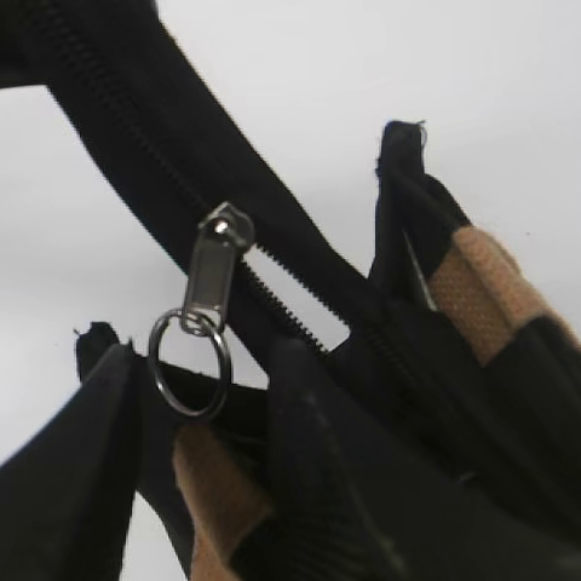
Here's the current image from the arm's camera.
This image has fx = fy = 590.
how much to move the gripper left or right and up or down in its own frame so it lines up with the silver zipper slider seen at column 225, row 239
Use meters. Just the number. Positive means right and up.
0.004, 0.031
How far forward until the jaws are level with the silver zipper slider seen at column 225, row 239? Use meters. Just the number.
0.007
